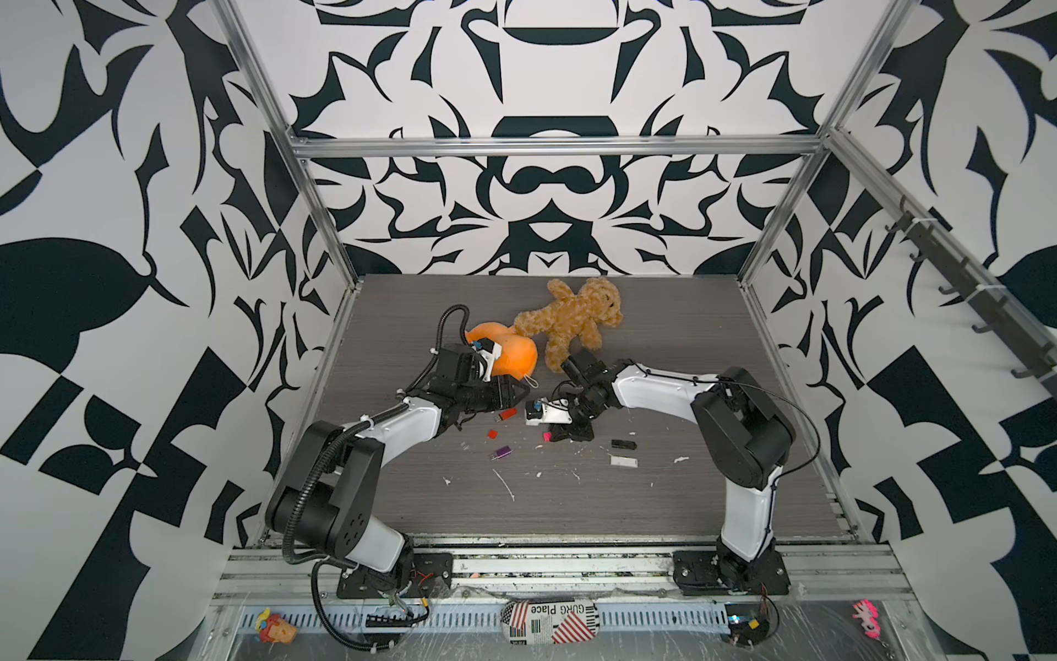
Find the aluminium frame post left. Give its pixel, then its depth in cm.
(273, 112), 86.5 cm
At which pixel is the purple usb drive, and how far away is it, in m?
(502, 453), 0.898 m
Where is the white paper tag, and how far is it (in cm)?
(625, 462), 88.4 cm
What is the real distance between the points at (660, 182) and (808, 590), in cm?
89.3
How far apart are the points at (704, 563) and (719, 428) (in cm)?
40.9
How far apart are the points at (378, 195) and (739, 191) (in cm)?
91.2
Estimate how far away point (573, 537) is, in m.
0.81
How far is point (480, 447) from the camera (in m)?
0.90
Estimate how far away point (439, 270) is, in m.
1.25
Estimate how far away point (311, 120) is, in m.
0.91
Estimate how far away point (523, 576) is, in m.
0.76
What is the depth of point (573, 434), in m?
0.81
